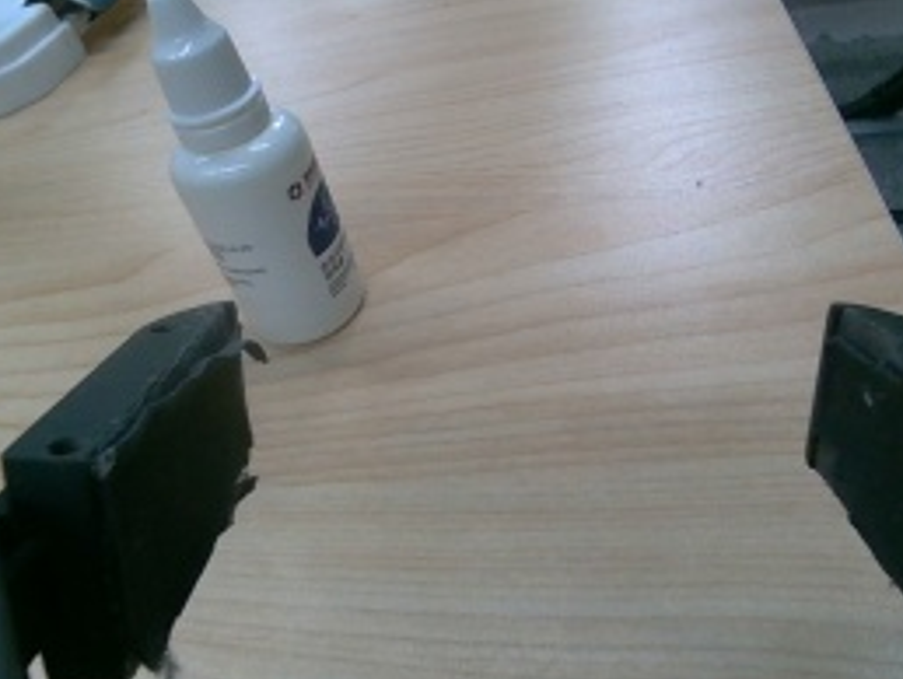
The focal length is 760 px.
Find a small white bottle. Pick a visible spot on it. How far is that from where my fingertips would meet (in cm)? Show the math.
Where the fingertips would meet: pixel (527, 348), depth ≈ 11.2 cm
Small white bottle: pixel (243, 169), depth ≈ 15.5 cm
Forward = object depth - fingertip depth = 15.5 - 11.2 = 4.3 cm
Right of the fingertips ≈ -5.4 cm
Down from the fingertips ≈ -3.4 cm
Straight-line distance = √(forward² + right² + down²) = √(4.3² + (-5.4)² + (-3.4)²) = 7.7 cm
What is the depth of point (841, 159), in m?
0.20
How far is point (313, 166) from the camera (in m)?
0.17
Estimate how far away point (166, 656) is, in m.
0.13
